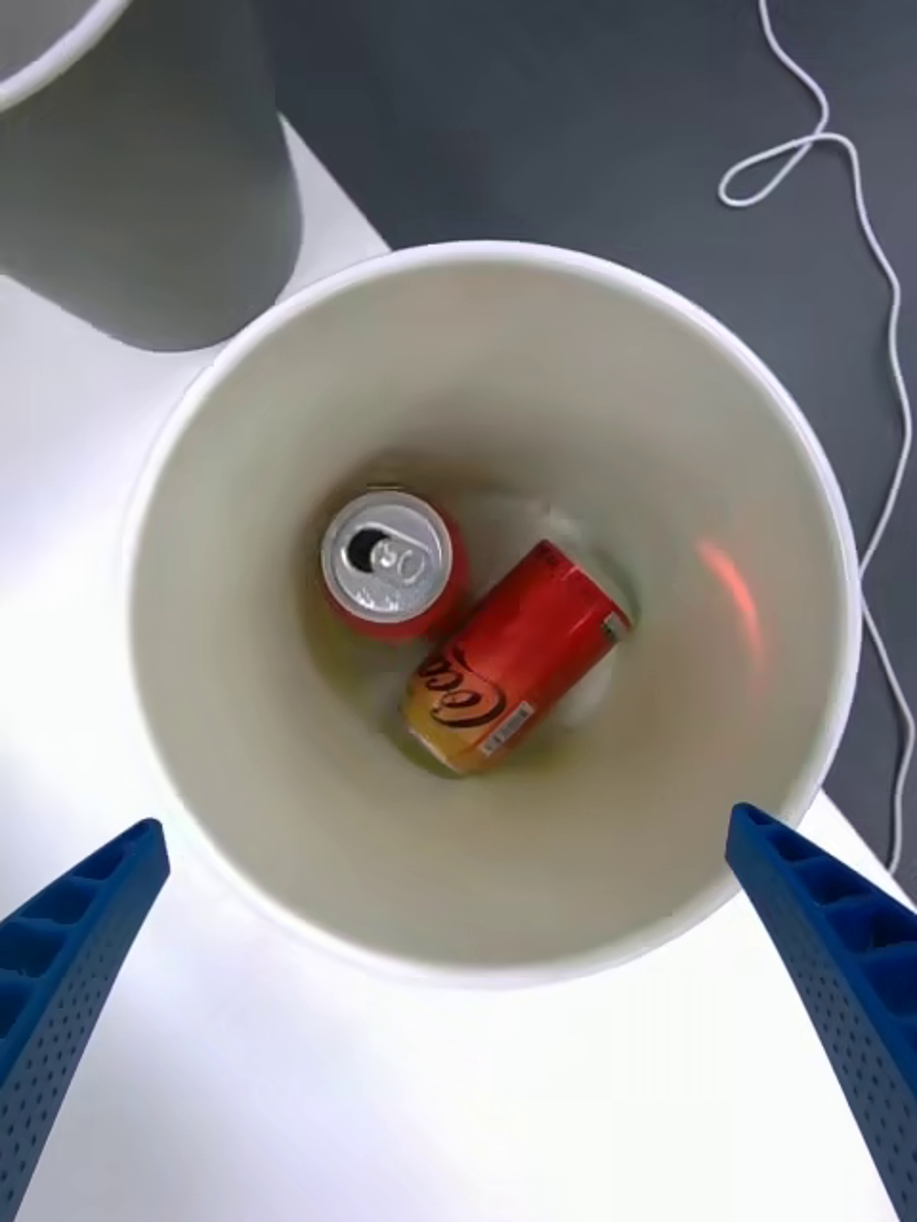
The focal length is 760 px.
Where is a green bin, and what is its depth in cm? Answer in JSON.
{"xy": [480, 384], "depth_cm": 27.8}
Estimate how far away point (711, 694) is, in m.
0.273
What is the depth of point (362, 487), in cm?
33.9
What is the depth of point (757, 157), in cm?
115.1
